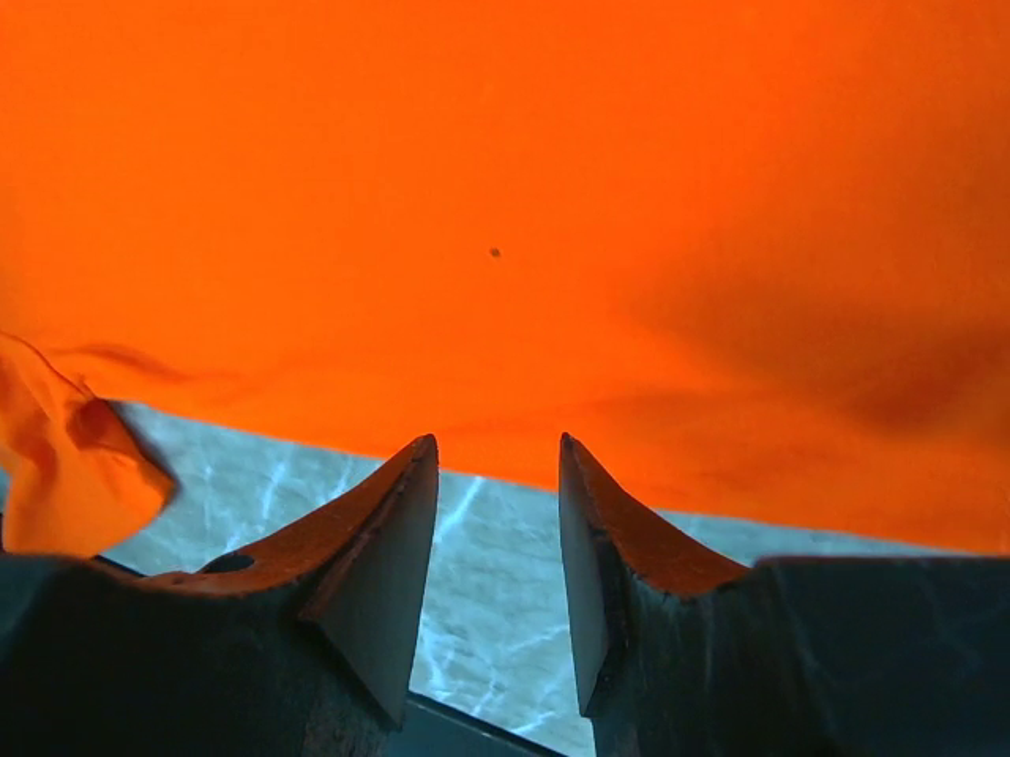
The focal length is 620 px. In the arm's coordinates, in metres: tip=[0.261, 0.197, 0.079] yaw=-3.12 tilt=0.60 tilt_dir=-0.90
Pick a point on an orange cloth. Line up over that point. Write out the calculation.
Orange cloth: at (737, 201)
Where the gripper would land: (581, 356)
Error right in the image ≈ 0.043 m
Error up in the image ≈ 0.052 m
Image right, in the arm's axes = (cos(yaw), sin(yaw)) = (cos(-3.12), sin(-3.12)) = (-1.000, -0.022)
Image up, in the arm's axes = (-sin(yaw), cos(yaw)) = (0.022, -1.000)
Move = error right * image right + error up * image up = 0.043 * (-1.000, -0.022) + 0.052 * (0.022, -1.000) = (-0.042, -0.053) m
Goal = tip + move = (0.261, 0.197) + (-0.042, -0.053) = (0.219, 0.144) m
Distance to move = sqrt((-0.042)^2 + (-0.053)^2) = 0.068 m
Lined up before moving (within 0.02 m)? 0.068 >= 0.02, so no
